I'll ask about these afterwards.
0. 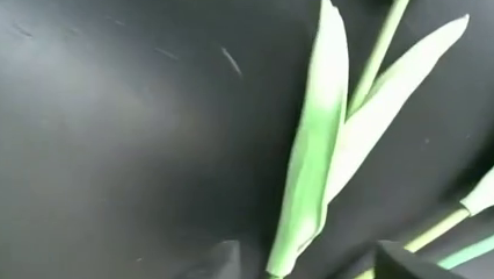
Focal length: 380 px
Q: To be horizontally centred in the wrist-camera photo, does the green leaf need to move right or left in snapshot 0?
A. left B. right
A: A
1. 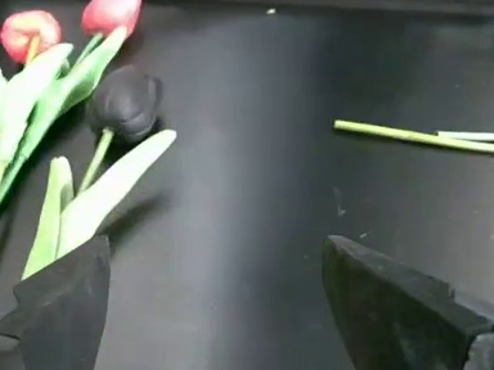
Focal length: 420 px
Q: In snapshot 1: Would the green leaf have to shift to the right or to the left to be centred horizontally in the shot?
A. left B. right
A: B
